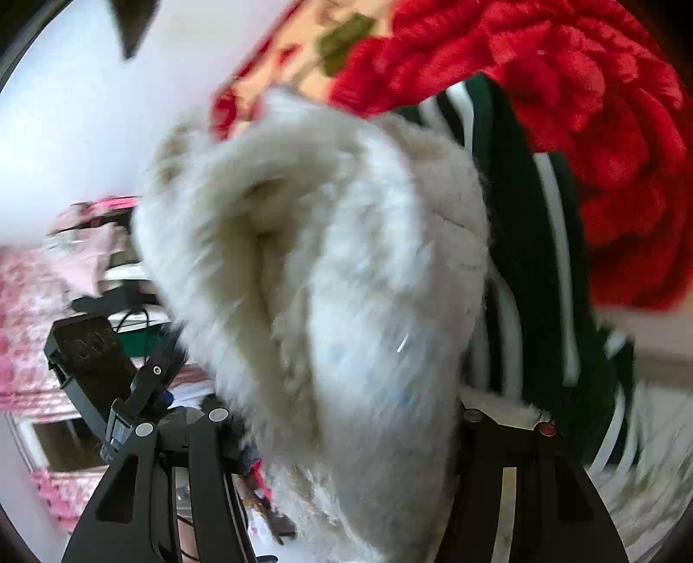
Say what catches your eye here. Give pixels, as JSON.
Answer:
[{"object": "green-and-white striped garment", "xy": [542, 243]}]

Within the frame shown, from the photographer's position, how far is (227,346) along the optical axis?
0.083 m
